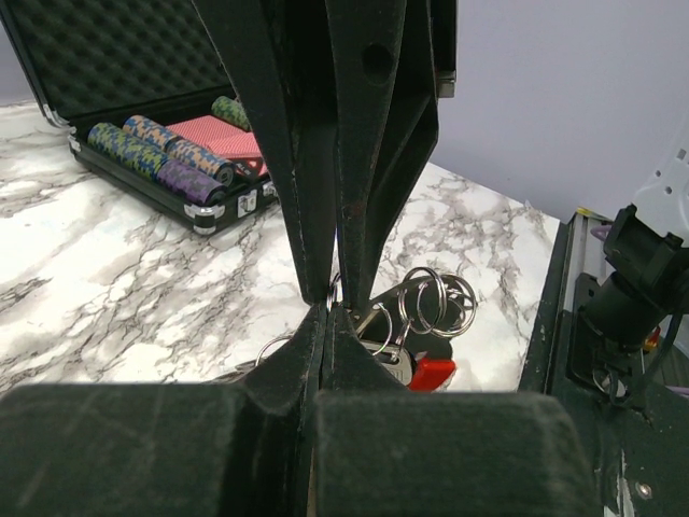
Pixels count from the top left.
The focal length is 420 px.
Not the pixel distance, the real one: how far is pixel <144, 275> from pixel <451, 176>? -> about 50.4 cm
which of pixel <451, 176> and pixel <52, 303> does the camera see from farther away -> pixel <451, 176>
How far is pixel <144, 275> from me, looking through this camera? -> about 37.3 cm
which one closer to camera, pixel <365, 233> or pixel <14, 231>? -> pixel <365, 233>
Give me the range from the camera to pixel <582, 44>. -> about 58.4 cm
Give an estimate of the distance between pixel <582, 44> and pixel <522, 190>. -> about 22.8 cm
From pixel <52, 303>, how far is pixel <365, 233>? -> about 30.9 cm
